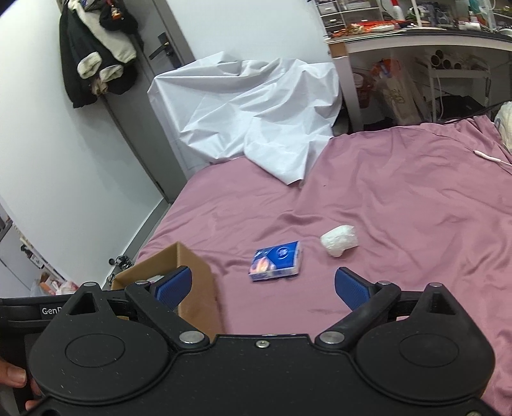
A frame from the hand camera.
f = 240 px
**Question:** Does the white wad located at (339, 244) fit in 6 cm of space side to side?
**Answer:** Yes

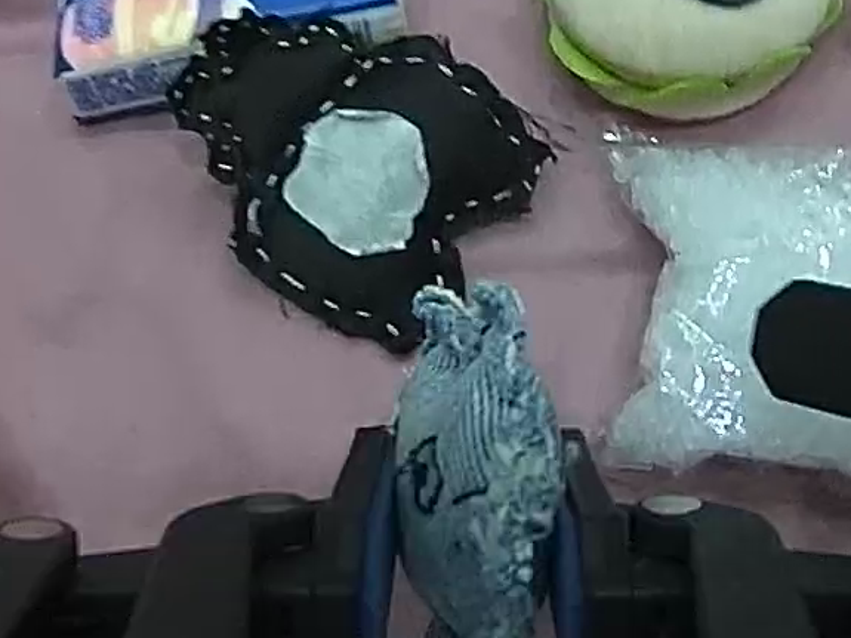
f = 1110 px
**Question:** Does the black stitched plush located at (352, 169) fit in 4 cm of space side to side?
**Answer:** No

